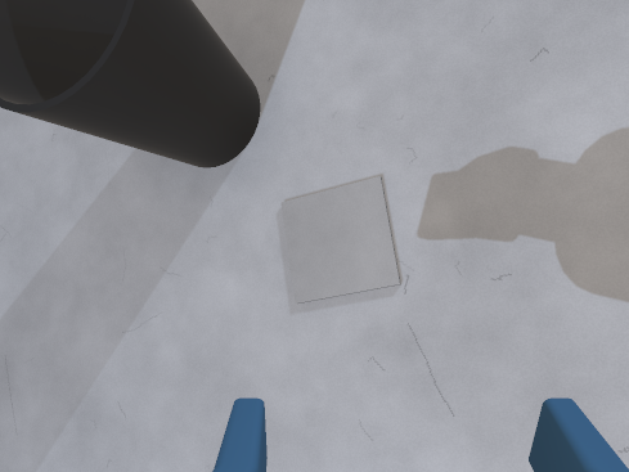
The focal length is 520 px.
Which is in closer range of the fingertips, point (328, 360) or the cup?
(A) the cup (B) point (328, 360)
B
